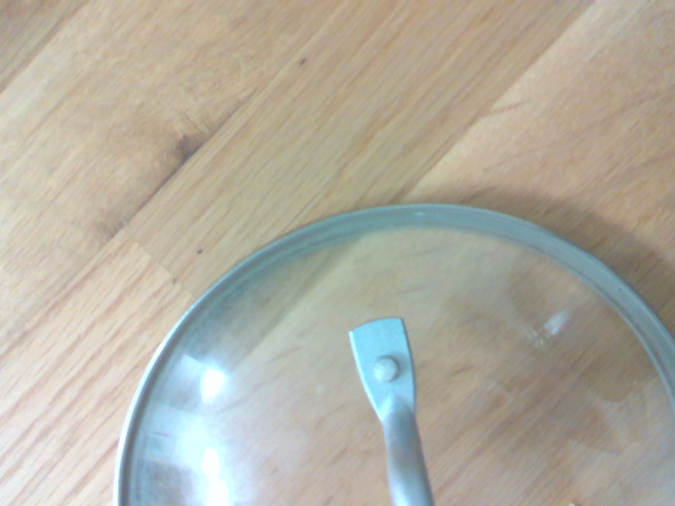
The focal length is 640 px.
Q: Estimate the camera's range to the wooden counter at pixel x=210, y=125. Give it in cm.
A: ~18.2 cm.
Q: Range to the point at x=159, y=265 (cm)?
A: ~18.2 cm.
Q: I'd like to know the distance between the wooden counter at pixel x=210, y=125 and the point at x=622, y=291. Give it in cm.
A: ~12.4 cm.
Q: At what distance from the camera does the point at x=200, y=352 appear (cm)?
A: ~18.1 cm.
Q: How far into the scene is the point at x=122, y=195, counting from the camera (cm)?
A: ~18.3 cm.
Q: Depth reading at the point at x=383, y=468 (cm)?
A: ~18.1 cm.
